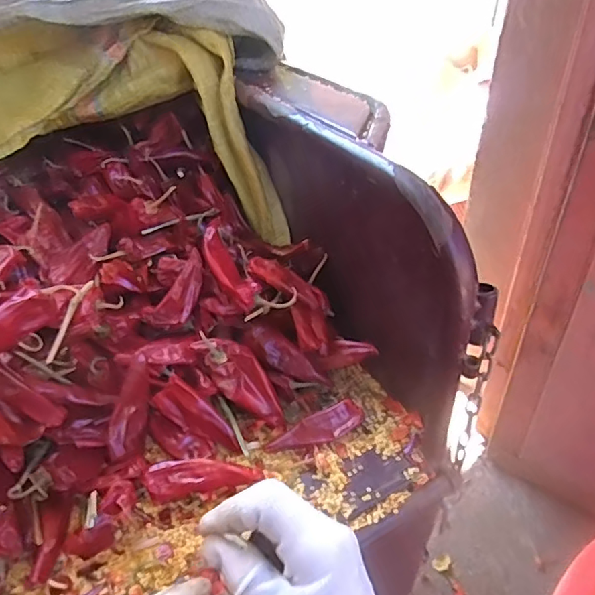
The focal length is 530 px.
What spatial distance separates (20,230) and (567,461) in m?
0.81

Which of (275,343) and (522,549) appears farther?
(522,549)

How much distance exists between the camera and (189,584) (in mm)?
281

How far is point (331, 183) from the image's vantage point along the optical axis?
46.6 cm

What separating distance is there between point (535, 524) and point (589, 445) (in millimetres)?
181

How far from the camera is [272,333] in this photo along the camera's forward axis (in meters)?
0.48

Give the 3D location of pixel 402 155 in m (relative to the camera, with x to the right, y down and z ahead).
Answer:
(0.217, -0.295, 1.103)

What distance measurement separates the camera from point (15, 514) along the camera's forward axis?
1.232 feet

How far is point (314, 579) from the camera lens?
279mm

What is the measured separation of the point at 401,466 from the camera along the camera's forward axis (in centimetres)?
43.0

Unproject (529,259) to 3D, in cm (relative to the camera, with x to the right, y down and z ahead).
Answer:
(32.6, -5.3, 74.9)

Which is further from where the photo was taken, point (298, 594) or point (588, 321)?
point (588, 321)

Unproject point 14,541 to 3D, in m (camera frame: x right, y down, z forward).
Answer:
(-0.194, 0.167, 0.364)

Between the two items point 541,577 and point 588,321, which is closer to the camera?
point 588,321

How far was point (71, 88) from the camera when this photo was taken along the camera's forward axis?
20.41 inches

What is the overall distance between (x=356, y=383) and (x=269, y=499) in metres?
0.23

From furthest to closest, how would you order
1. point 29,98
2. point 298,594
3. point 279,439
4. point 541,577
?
point 541,577 > point 29,98 > point 279,439 > point 298,594

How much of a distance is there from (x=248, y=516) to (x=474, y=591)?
65.5cm

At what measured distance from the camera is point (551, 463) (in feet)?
2.78

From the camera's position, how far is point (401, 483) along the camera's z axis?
1.380 ft

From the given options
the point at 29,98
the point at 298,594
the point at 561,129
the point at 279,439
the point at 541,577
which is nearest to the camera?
the point at 298,594

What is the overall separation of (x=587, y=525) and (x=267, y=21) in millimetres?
869

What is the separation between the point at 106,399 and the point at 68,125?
29.8cm
